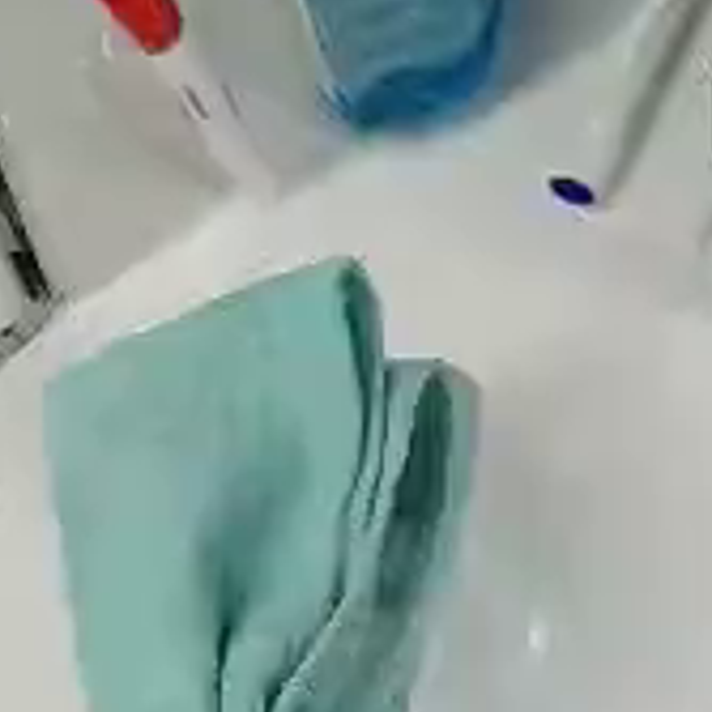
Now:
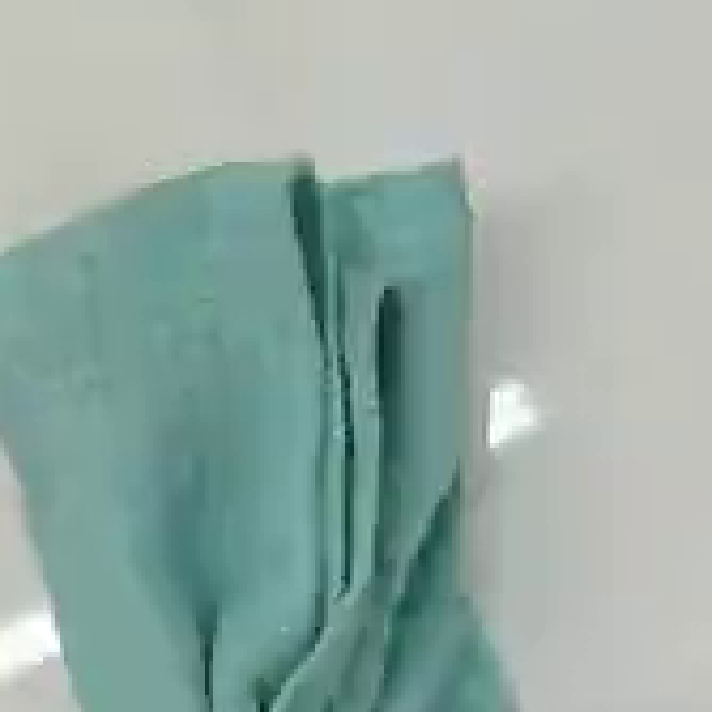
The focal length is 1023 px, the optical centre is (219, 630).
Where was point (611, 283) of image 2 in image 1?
out of view
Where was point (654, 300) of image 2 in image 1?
out of view
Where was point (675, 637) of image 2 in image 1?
out of view
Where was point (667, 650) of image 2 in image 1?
out of view
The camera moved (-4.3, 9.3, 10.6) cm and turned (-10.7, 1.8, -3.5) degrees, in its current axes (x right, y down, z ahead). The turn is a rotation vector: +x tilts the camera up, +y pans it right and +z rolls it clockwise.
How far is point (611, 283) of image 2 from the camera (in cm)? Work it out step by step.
In image 1: out of view, so can't triangulate
Depth by eye ≈ 24.5 cm
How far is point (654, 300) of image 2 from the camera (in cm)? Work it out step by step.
In image 1: out of view, so can't triangulate
Depth by eye ≈ 24.2 cm
